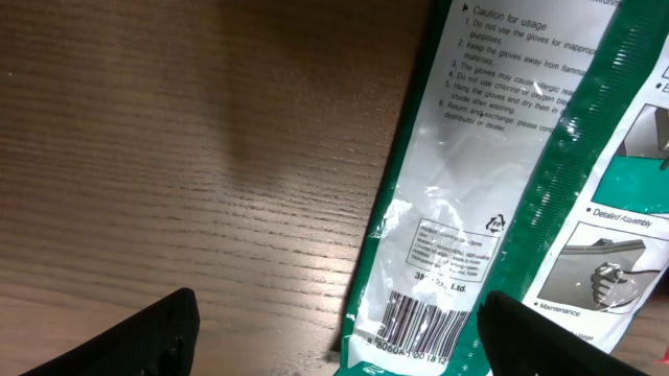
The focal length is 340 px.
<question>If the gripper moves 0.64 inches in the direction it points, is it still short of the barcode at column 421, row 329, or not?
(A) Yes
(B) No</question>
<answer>A</answer>
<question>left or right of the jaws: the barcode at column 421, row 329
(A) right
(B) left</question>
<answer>A</answer>
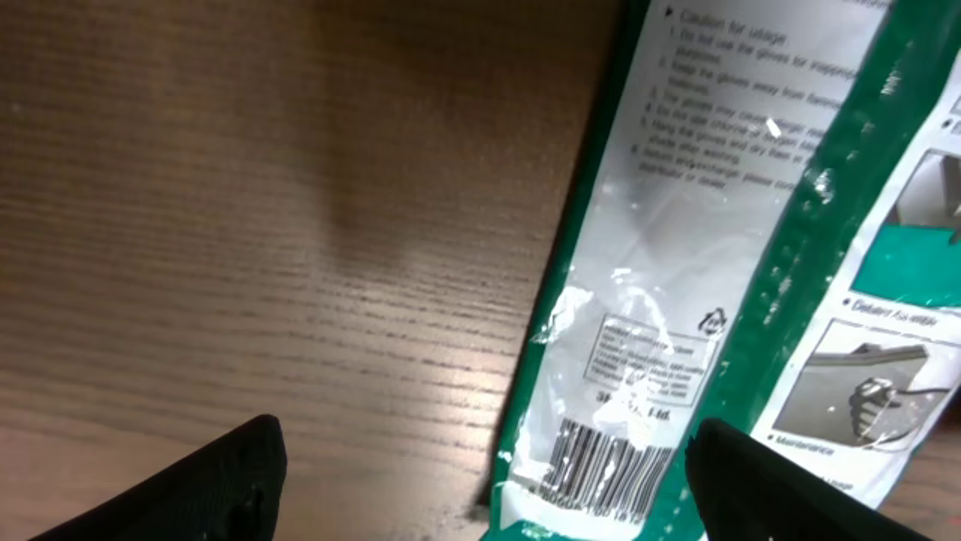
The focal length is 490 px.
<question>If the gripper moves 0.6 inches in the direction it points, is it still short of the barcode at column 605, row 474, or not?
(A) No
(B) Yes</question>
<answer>B</answer>
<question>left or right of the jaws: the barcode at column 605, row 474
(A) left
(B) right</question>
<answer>B</answer>
